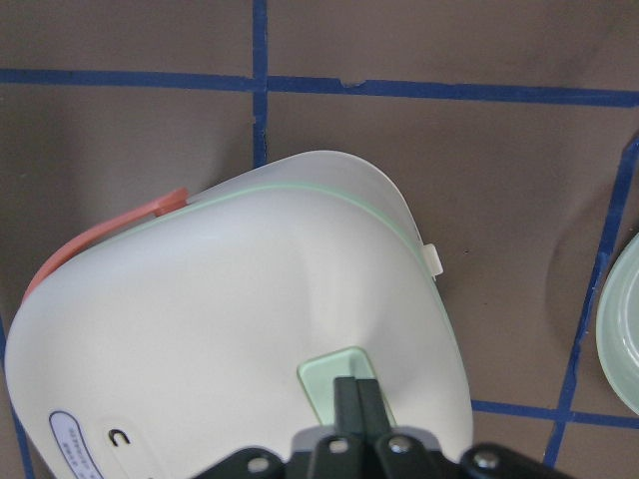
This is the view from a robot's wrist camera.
> How far does the green button at (323, 380) lie from the point of view of this shot? Use a full sentence.
From the lens, the green button at (323, 380) is about 16.3 centimetres away.
> Please compute the straight-line distance between the green button at (323, 380) and the spot at (525, 313). Use a full sentence.
The distance separating the green button at (323, 380) and the spot at (525, 313) is roughly 23.6 centimetres.
> Is the spot at (471, 76) nearer than 10 centimetres to the camera or not? Yes or no?
No
> the depth at the spot at (93, 157)? Use a full sentence.
The distance between the lens and the spot at (93, 157) is 35.0 centimetres.
> Tell me the distance from the viewpoint to the spot at (404, 181). Tell me briefly.
The scene depth at the spot at (404, 181) is 32.6 centimetres.
> Depth of the spot at (525, 313) from the viewer? Use a full sentence.
The camera sees the spot at (525, 313) at a depth of 34.5 centimetres.
> Q: distance between the spot at (404, 181) and the spot at (93, 157)? Use a full sentence.
Between the spot at (404, 181) and the spot at (93, 157), the distance is 23.3 centimetres.
> Tell me the distance from the viewpoint to the spot at (373, 111). Use a full sentence.
The spot at (373, 111) lies at roughly 31.3 centimetres from the camera.
